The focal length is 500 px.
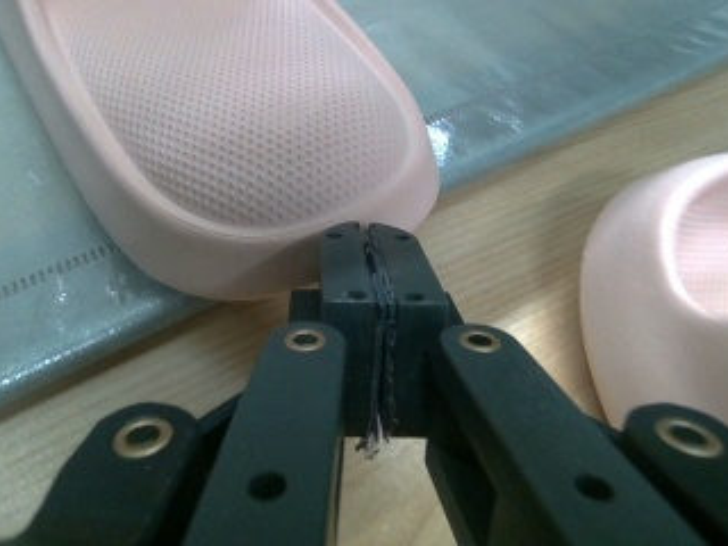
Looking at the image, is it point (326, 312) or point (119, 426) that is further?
point (326, 312)

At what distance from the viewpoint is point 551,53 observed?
205 mm

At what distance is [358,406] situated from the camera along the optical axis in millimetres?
82

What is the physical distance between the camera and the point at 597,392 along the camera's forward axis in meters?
0.14

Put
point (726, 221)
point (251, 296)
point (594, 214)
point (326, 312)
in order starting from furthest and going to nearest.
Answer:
point (594, 214) > point (726, 221) > point (251, 296) > point (326, 312)

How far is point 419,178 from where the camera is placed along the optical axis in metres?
0.12

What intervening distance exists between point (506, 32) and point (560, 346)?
0.14 metres

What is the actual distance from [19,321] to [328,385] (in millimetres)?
97

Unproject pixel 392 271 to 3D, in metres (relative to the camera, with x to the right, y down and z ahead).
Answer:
(0.005, 0.000, 0.088)

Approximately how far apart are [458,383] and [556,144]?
140 mm

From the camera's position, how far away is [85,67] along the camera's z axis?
0.12m

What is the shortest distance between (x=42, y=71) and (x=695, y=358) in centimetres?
16.9

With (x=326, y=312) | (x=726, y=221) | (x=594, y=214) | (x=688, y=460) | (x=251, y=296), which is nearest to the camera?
(x=688, y=460)

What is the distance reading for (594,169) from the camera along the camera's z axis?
178 millimetres

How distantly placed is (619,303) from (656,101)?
0.405ft

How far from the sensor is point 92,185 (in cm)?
11.5

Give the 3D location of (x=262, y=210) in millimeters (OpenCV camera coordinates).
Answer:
(-22, -14, 107)

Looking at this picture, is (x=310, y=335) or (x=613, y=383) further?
(x=613, y=383)

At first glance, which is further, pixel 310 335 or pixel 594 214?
pixel 594 214

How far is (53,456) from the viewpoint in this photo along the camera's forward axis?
0.352 ft

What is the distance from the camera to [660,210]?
120 millimetres

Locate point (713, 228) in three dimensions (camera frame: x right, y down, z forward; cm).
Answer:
(8.6, -1.1, 12.8)

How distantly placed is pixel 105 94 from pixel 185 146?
27 millimetres
